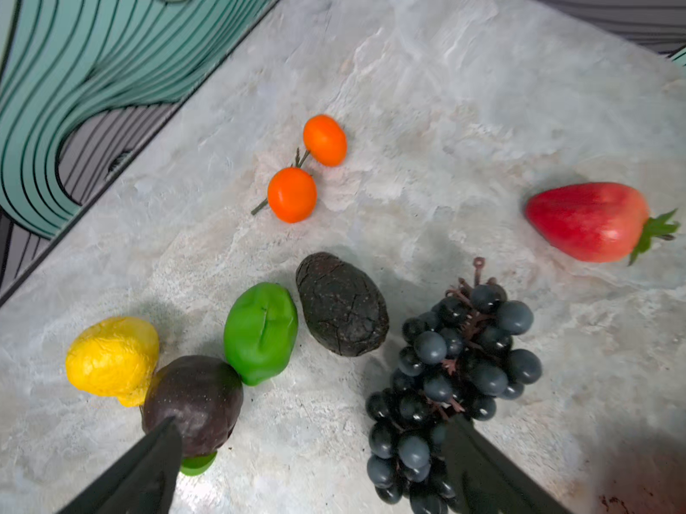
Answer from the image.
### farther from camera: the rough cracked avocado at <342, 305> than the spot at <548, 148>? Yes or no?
No.

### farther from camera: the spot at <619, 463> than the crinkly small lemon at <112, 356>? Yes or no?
Yes.

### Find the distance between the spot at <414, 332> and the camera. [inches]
7.8 in.

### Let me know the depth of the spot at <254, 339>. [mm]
184 mm.

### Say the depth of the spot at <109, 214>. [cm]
24.5 cm.

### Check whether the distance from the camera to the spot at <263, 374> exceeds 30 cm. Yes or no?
No.

